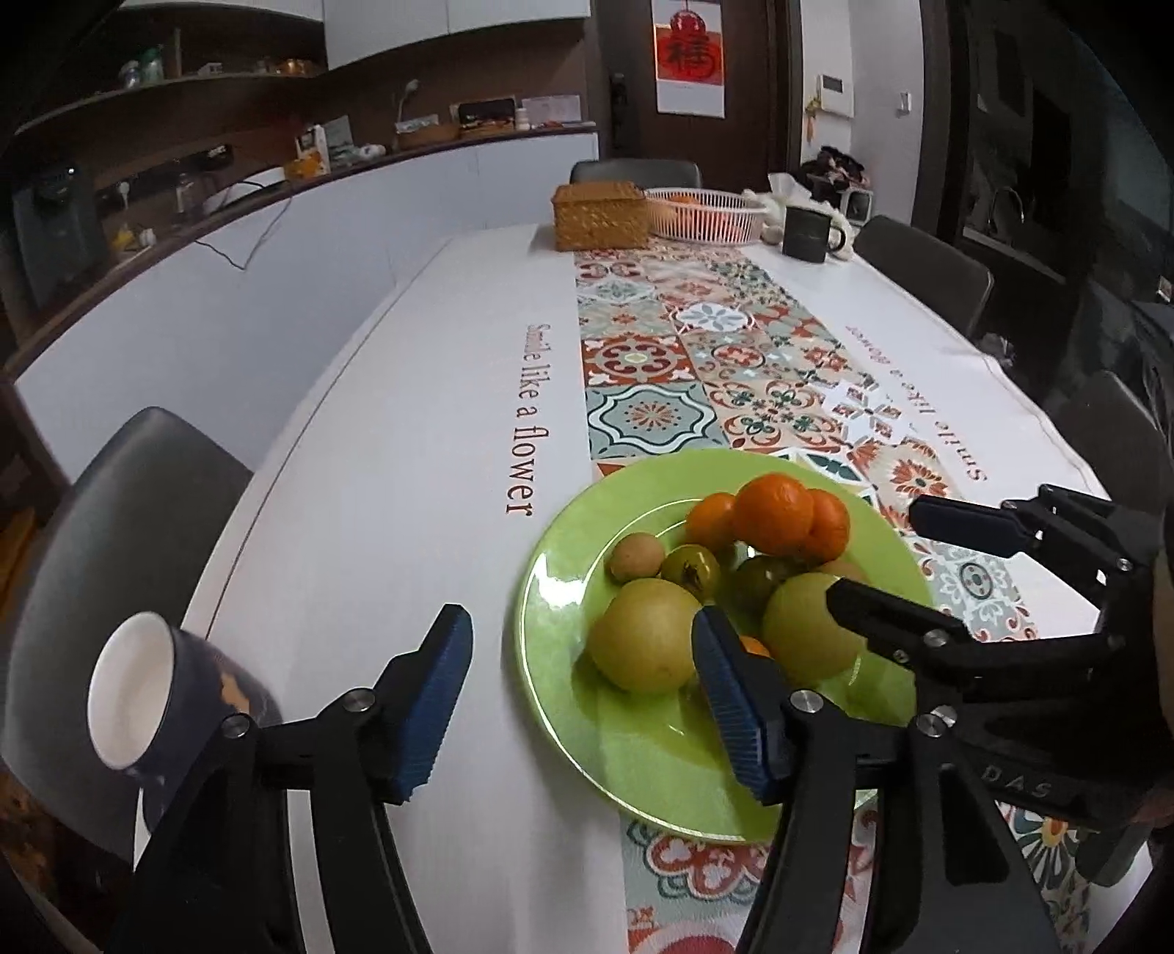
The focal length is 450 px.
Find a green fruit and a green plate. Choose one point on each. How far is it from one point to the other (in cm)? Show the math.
Green fruit: at (642, 641), depth ≈ 16.5 cm
Green plate: at (654, 753), depth ≈ 16.3 cm
Offset in the image plane ≈ 5.1 cm
Depth offset = 16.5 − 16.3 = 0.2 cm
Distance = √(offset in the image plane² + depth offset²) = √(5.1² + 0.2²) = 5.1 cm
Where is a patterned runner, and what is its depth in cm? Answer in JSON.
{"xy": [698, 352], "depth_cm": 40.5}
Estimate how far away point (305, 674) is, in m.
0.203
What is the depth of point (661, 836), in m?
0.147
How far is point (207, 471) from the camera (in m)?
0.306
